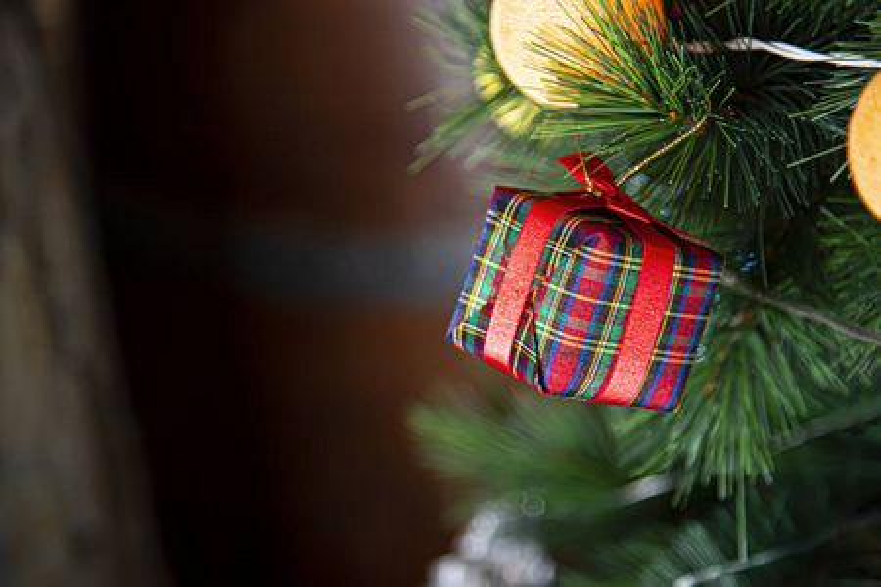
Depth to the spot at pixel (472, 298), please. [mm]
289 mm
From where the camera stands, is the spot at pixel (695, 402) or the spot at pixel (625, 343) closer?
the spot at pixel (625, 343)
Need depth of the small wrapped present from the camera. [mm]
266 mm
Tell me the distance between the camera and the spot at pixel (486, 255). [mm]
289 mm
Estimate, in the real 3D scene, the distance from the spot at pixel (472, 298) to the small wrapped present @ (586, 294). [mm]
35 mm
